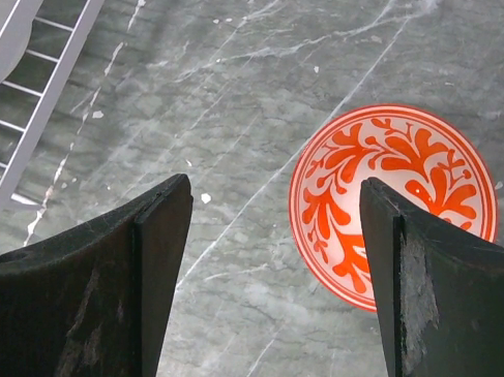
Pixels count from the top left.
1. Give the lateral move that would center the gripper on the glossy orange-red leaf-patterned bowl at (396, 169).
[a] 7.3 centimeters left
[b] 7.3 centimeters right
b
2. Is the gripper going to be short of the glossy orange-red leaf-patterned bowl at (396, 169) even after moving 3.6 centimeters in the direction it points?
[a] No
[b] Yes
b
